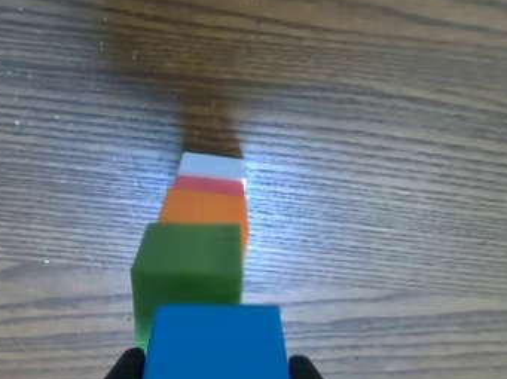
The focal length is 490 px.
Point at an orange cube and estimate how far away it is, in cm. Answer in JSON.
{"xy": [226, 211], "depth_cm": 15.6}
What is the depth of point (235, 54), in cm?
18.8
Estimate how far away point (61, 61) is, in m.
0.190
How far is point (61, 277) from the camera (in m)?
0.230
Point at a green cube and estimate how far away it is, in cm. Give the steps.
Location: (188, 265)
Edge pixels: (133, 286), (241, 286)
Apparent size = 241 - 133 = 108 px
Real size: about 2.5 cm
Depth = focal length * real size / apparent size = 490 * 2.5 / 108 = 11.3 cm
